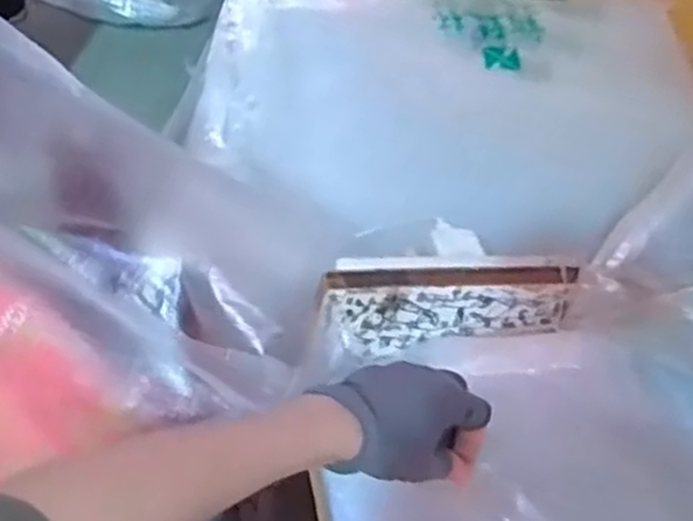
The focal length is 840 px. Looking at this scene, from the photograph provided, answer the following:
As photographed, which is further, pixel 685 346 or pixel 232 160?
pixel 232 160

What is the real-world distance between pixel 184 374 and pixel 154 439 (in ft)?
0.19

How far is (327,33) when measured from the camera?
3.256 feet

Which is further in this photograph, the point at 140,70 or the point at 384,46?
the point at 140,70

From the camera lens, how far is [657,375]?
2.105 feet

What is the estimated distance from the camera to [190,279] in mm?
672

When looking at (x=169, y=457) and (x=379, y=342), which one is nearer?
(x=169, y=457)

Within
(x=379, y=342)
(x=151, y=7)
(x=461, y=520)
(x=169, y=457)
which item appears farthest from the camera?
(x=151, y=7)

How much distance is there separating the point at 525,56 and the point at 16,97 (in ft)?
2.06

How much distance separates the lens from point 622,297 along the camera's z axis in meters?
0.62

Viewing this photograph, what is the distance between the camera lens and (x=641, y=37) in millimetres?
1210

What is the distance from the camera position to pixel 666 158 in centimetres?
89.4

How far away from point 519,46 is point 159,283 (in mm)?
579

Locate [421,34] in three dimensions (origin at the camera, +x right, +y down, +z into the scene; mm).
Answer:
(83, -263, 1041)

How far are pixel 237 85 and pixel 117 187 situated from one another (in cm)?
24.0

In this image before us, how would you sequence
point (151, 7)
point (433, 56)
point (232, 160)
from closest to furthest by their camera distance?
point (232, 160)
point (433, 56)
point (151, 7)

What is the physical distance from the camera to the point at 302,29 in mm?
983

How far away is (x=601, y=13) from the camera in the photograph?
1.22 metres

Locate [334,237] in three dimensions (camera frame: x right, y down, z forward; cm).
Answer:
(-1.3, -2.0, 78.4)

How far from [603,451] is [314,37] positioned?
0.56m

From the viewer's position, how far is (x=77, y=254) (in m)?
0.71

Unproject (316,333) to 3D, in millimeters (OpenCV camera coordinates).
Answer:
(-22, 52, 598)

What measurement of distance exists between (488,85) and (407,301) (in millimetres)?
466
